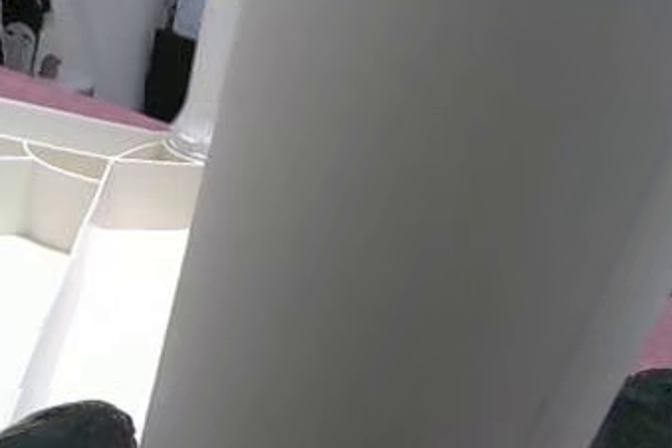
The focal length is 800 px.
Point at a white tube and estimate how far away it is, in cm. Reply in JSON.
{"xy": [500, 88], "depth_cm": 5.2}
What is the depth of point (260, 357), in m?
0.060
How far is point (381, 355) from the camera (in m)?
0.057
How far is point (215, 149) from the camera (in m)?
0.062
